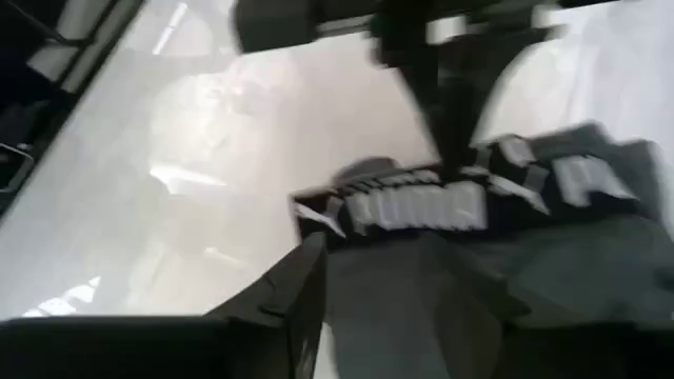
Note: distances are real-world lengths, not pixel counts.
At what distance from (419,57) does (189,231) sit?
0.776 ft

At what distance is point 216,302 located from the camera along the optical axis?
0.062 metres

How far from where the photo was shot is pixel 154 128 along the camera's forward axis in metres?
0.338

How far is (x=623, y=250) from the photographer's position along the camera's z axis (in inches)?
7.29

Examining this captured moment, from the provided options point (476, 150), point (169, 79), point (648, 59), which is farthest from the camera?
point (169, 79)

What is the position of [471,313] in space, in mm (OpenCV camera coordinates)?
(32, 29, 82)

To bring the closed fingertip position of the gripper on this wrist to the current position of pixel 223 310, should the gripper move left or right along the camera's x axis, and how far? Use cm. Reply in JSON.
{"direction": "left", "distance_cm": 3.1}

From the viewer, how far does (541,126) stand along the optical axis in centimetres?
25.8

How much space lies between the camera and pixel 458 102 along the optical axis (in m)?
0.158

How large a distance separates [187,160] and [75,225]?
0.123 metres

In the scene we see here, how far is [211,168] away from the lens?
308mm

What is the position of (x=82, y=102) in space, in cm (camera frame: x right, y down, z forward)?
(-28.2, -9.8, 37.3)

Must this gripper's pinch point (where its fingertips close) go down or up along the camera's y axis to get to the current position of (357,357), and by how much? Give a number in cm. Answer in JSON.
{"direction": "down", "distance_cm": 8.4}

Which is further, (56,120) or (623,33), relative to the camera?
(56,120)

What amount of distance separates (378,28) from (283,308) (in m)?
0.120

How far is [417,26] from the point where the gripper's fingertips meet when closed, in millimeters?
94

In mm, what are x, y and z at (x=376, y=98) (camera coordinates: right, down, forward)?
(33, -80, 296)

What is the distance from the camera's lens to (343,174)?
277mm

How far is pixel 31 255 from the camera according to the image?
0.316 m

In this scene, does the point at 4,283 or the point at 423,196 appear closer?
the point at 423,196

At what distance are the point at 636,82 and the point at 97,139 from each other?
48.3 cm

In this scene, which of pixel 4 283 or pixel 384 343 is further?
pixel 4 283

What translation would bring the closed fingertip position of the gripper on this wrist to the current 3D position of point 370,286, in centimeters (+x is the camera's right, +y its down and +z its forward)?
(0.9, 4.1, 10.3)

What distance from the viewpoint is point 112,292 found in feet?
0.934

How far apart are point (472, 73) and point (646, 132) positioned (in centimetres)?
18.5

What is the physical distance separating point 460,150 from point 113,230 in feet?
0.992

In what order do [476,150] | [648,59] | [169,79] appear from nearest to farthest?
[476,150] → [648,59] → [169,79]
